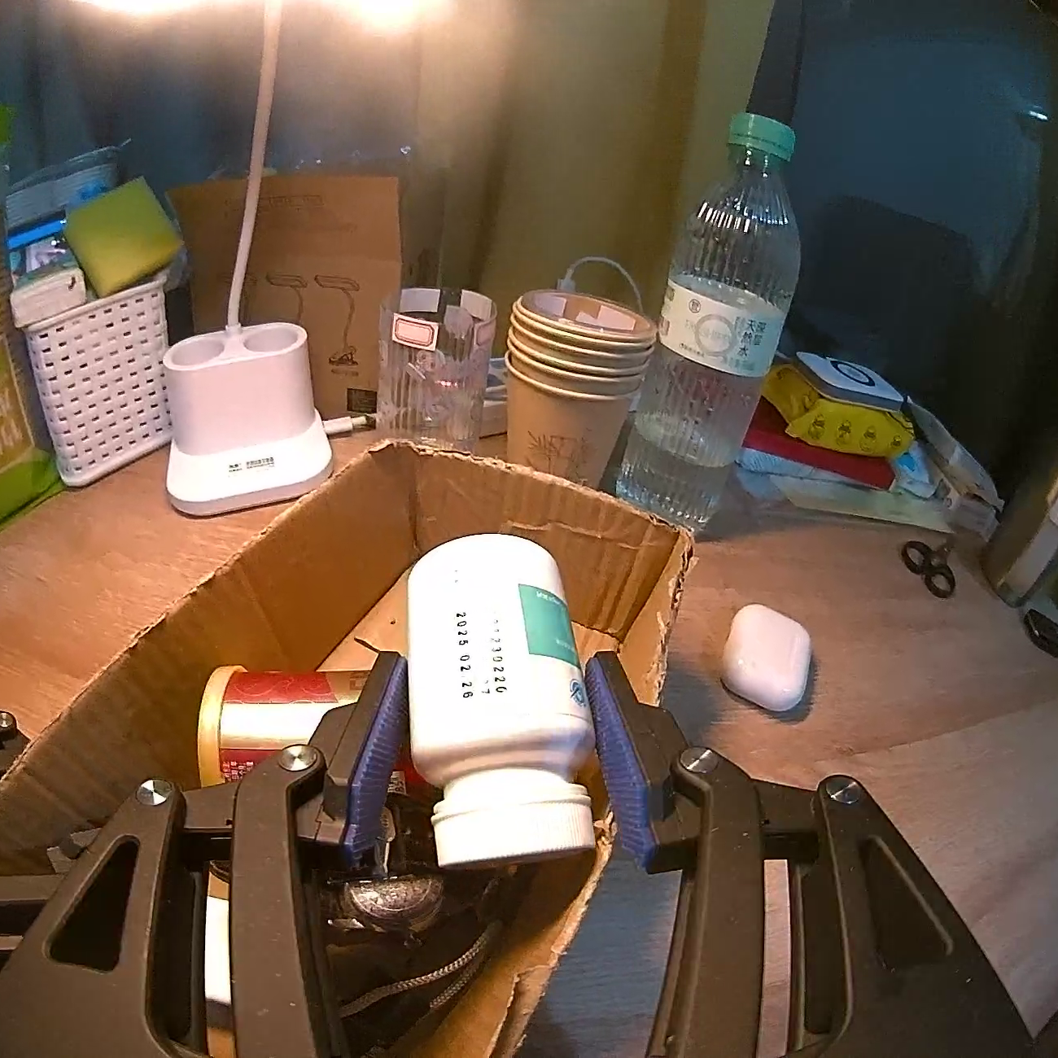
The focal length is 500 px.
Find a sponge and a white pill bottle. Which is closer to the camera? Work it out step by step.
Sponge: pixel (121, 237), depth ≈ 18.9 cm
White pill bottle: pixel (501, 729), depth ≈ 9.1 cm
Comparison: 9.1 < 18.9
Closer to the camera: white pill bottle
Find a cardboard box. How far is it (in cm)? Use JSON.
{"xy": [321, 578], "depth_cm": 18.1}
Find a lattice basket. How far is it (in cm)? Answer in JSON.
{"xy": [98, 376], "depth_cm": 22.0}
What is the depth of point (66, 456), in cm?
22.6
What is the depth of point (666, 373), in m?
0.228
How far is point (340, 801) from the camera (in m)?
0.070
